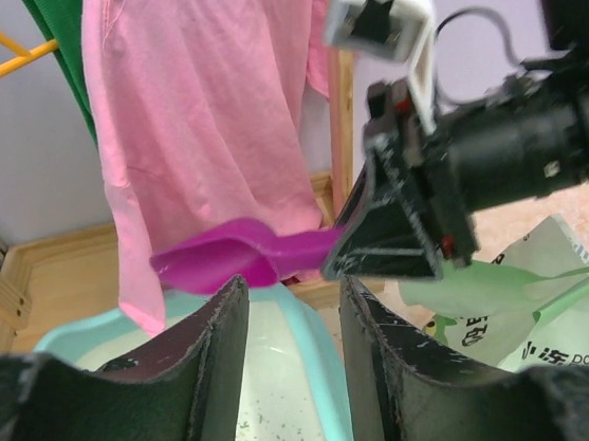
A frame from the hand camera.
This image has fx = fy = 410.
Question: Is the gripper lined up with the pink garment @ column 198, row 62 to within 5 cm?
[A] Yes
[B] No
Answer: B

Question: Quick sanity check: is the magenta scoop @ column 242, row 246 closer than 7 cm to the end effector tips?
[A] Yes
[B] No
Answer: B

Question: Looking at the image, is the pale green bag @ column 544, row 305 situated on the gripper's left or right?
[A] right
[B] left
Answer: A

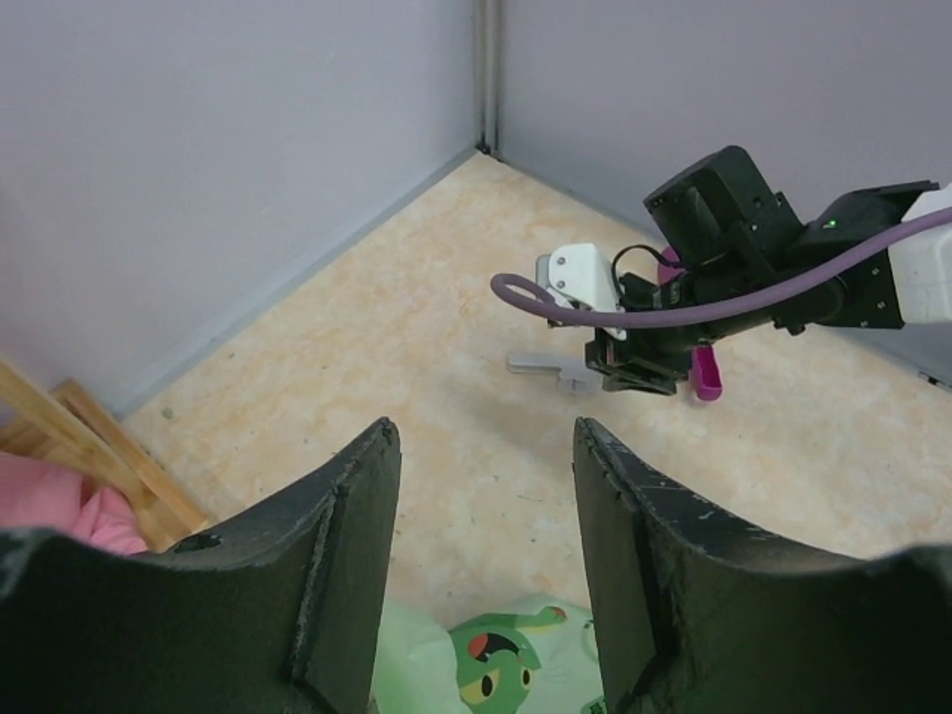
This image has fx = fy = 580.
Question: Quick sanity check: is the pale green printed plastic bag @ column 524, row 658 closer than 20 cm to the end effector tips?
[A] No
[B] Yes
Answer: A

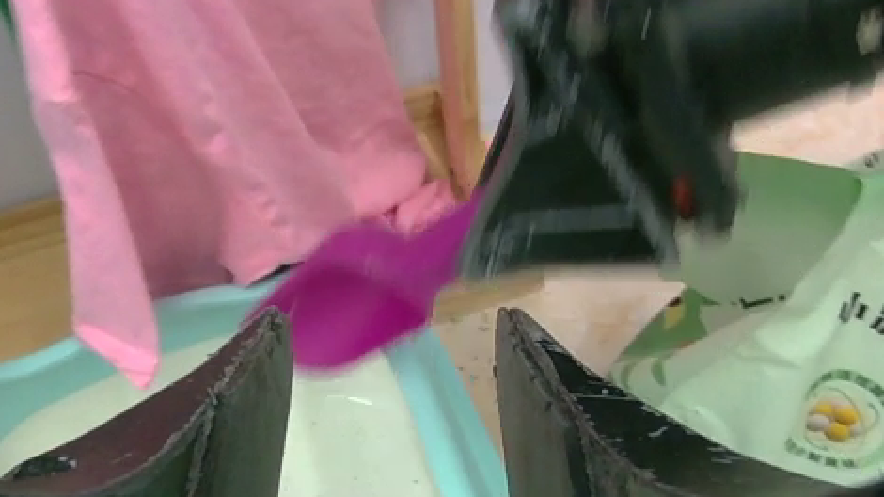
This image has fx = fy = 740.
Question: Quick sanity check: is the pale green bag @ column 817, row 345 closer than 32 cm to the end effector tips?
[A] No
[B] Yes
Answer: B

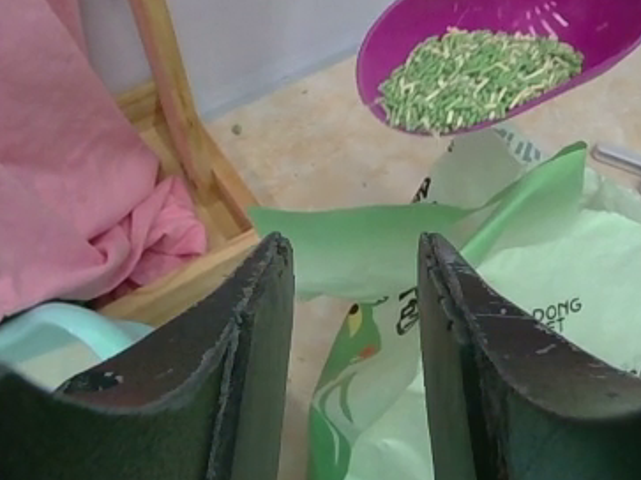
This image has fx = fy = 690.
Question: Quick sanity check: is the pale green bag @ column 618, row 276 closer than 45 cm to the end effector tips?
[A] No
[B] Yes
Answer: B

